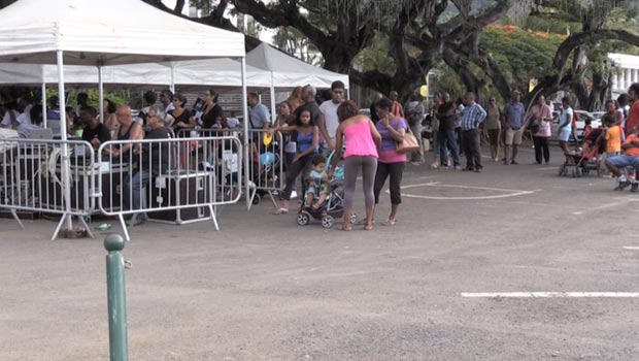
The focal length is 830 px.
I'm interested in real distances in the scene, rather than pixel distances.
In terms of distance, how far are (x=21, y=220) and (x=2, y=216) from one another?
0.40 meters

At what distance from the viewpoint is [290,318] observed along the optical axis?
6.53 meters

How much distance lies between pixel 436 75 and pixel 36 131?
37888 millimetres

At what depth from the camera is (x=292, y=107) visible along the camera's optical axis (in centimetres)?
1370

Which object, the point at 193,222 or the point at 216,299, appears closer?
the point at 216,299

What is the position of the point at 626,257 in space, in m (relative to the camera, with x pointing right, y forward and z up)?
(3.32, 9.04, -0.83)

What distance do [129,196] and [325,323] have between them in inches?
197

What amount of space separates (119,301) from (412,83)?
22054mm

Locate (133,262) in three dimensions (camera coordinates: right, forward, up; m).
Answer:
(-1.94, 8.70, -0.85)

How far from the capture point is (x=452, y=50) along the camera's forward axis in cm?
2859

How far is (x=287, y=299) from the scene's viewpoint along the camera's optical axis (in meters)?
7.12

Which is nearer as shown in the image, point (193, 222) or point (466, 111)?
point (193, 222)

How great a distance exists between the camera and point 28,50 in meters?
9.80

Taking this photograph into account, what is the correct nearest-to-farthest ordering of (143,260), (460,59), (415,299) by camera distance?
(415,299) → (143,260) → (460,59)

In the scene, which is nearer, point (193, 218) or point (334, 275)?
point (334, 275)

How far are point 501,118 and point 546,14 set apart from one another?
756 centimetres

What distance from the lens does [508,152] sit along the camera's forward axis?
23.5 m

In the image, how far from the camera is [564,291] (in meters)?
7.42

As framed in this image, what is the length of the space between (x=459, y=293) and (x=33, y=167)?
20.0ft

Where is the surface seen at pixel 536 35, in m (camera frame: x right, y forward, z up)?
(11.97, 46.06, 7.99)

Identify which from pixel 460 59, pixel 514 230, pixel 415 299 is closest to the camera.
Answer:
pixel 415 299

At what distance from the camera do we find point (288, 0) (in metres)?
23.1

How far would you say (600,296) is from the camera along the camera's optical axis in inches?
285
